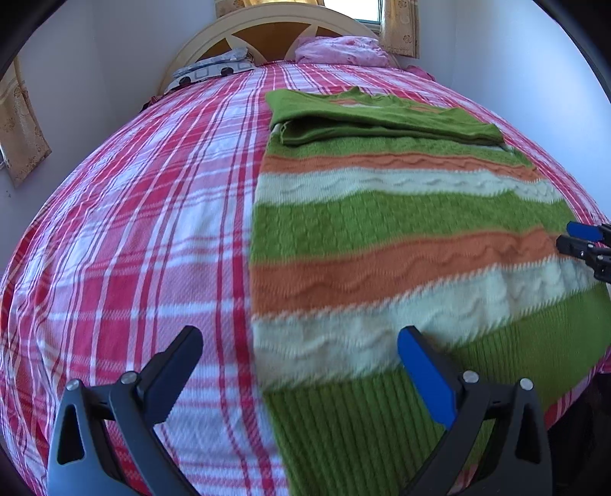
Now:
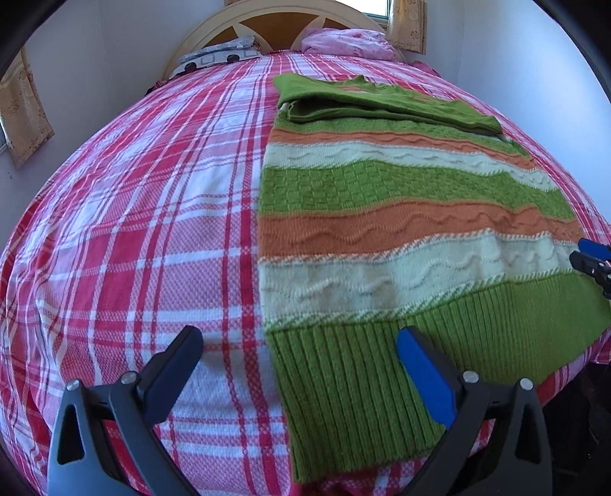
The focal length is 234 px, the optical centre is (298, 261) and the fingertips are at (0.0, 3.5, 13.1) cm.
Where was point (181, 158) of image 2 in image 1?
[172, 190]
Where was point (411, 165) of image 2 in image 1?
[412, 193]
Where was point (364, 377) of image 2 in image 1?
[360, 433]
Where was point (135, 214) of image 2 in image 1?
[127, 256]
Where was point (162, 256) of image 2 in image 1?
[156, 307]
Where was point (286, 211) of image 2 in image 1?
[280, 259]
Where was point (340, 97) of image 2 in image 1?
[334, 115]
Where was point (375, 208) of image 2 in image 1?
[375, 250]
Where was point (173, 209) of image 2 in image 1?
[164, 253]
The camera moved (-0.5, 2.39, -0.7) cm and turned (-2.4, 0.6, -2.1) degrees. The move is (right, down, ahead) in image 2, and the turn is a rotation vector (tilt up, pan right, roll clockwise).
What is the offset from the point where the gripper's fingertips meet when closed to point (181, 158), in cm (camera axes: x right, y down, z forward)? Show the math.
In image 1: (172, 190)
Lens distortion: too large to triangulate
Estimated depth ≈ 21.5 cm
Right of the camera ≈ -12.8 cm
Down from the camera ≈ -11.2 cm
From the fingertips = (right, down, depth) - fingertips = (-12.8, -11.2, 21.5) - (0.0, 3.5, 13.1) = (-12.8, -14.7, 8.4) cm
Between the fingers? no
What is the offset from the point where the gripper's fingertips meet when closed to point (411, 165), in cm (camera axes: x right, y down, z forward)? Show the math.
In image 1: (412, 193)
Lens distortion: too large to triangulate
Estimated depth ≈ 17.2 cm
Right of the camera ≈ 9.7 cm
Down from the camera ≈ -8.3 cm
From the fingertips = (right, down, depth) - fingertips = (9.7, -8.3, 17.2) - (0.0, 3.5, 13.1) = (9.7, -11.8, 4.1) cm
Between the fingers? no
